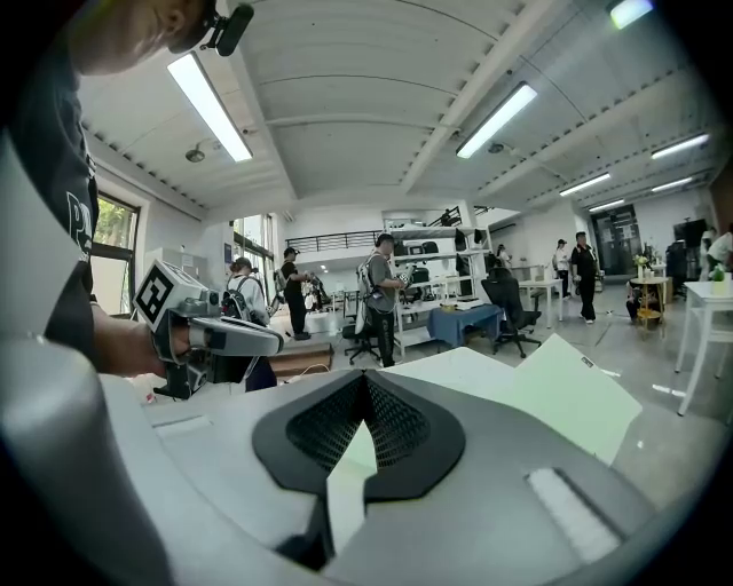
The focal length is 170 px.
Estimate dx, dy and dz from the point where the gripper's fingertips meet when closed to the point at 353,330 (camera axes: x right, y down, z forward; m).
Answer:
(-0.197, 0.606, 2.440)

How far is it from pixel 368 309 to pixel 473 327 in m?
1.432

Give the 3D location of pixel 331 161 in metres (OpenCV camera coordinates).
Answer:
(-0.503, -1.779, 2.134)

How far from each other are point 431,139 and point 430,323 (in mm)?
2447

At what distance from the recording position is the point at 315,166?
2.161 metres

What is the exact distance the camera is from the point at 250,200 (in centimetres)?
254.1

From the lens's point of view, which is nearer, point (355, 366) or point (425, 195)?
point (355, 366)

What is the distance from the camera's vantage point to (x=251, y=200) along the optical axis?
2.543m

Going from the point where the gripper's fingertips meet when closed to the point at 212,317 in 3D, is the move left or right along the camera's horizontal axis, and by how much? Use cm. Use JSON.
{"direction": "left", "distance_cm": 19.3}

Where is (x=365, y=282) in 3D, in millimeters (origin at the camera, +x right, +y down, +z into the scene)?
(-11, -50, 1989)

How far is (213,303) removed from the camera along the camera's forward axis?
18.9cm

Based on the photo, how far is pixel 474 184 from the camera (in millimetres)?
2991

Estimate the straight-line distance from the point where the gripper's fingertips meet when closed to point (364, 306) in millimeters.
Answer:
1930

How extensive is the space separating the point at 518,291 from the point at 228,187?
13.860 feet

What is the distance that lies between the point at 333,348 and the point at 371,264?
1806 mm

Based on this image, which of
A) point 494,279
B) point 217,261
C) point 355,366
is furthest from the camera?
point 217,261

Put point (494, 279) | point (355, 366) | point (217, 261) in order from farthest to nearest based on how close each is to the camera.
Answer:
point (217, 261)
point (355, 366)
point (494, 279)

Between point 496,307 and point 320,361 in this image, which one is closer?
point 496,307

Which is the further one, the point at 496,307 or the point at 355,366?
the point at 355,366

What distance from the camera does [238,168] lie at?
1.778 meters

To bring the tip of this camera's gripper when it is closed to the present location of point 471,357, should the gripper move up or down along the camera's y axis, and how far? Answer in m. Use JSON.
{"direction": "down", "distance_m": 0.246}

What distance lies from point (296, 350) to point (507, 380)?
2809 millimetres

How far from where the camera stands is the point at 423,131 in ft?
5.445

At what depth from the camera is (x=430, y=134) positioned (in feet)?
5.622

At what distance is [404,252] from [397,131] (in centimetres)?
166.2

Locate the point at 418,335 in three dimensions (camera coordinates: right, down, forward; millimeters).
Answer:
(793, 761, 2537)

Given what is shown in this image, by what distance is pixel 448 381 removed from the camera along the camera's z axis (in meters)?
0.509
